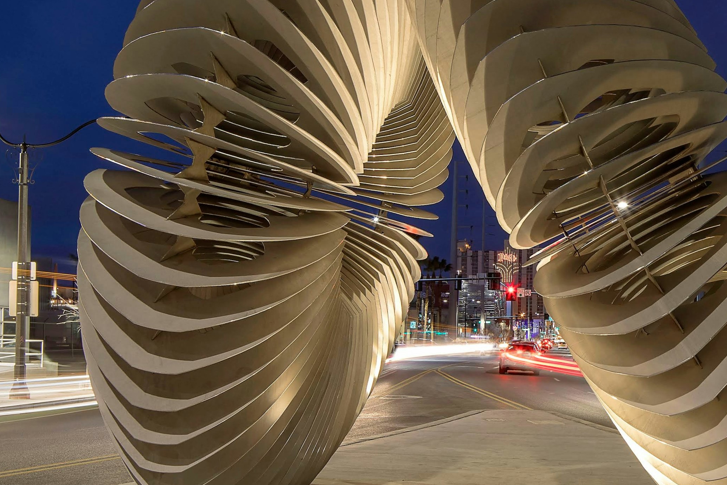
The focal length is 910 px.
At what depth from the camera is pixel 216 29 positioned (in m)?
5.67

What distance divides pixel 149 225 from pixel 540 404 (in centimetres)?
1731

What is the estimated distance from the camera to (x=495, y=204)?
608 cm

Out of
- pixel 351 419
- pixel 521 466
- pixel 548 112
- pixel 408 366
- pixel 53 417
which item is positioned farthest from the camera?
pixel 408 366

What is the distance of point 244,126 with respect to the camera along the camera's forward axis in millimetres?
6449

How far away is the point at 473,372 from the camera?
38.8 m

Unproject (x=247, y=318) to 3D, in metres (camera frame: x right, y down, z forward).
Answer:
(-0.72, 0.47, 5.82)

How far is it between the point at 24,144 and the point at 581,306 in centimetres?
1738

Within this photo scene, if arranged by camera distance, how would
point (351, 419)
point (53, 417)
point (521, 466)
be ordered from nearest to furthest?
1. point (351, 419)
2. point (521, 466)
3. point (53, 417)

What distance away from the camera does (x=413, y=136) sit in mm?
9283

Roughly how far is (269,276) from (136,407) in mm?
1199

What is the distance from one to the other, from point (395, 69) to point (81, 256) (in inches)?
129

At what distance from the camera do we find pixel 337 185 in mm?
6119

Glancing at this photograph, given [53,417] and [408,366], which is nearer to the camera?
[53,417]

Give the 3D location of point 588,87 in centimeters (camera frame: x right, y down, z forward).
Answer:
(136, -93, 538)

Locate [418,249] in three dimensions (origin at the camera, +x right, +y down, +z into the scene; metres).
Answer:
(0.53, 0.06, 8.74)

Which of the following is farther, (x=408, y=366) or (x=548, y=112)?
(x=408, y=366)

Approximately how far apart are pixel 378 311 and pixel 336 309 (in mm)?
1071

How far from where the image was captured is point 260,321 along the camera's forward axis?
19.3 ft

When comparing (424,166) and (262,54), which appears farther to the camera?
(424,166)

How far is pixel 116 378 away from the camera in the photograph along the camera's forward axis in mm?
5828

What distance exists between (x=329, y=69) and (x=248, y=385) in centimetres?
210

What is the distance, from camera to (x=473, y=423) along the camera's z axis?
47.9 ft
